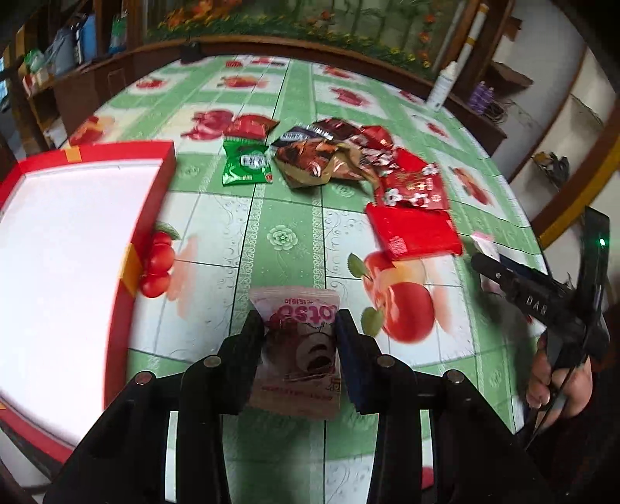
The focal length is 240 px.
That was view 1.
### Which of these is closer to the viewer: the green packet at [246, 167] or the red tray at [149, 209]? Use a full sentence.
Depth-wise, of the green packet at [246, 167] and the red tray at [149, 209], the nearer is the red tray.

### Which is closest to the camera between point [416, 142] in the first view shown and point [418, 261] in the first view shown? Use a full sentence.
Between point [416, 142] in the first view shown and point [418, 261] in the first view shown, the one closer to the camera is point [418, 261] in the first view shown.

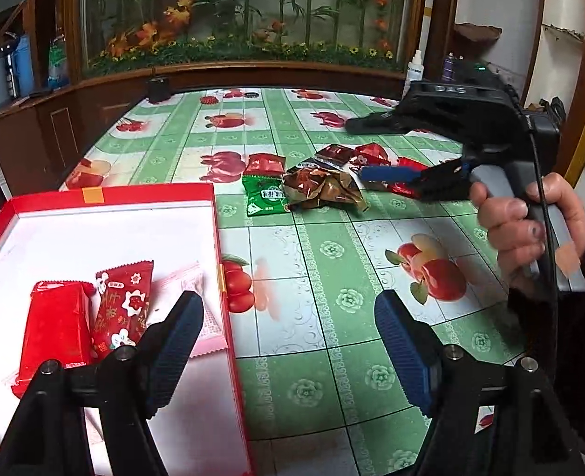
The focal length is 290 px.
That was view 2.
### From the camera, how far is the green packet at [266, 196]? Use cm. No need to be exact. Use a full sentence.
The range from the camera to the green packet at [266, 196] is 30 cm.

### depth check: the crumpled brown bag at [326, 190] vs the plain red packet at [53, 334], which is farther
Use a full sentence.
Of the crumpled brown bag at [326, 190] and the plain red packet at [53, 334], the one farther from the camera is the crumpled brown bag.

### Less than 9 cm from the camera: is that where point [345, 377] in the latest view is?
no

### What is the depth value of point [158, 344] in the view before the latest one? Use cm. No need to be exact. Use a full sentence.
Relative to the camera, point [158, 344] in the view before the latest one sits at a depth of 12 cm.

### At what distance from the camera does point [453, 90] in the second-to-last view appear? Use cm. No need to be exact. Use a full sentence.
The camera sees point [453, 90] in the second-to-last view at a depth of 105 cm.

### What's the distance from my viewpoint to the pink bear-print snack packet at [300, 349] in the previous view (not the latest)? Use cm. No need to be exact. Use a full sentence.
The z-distance from the camera to the pink bear-print snack packet at [300, 349] in the previous view (not the latest) is 10 cm.

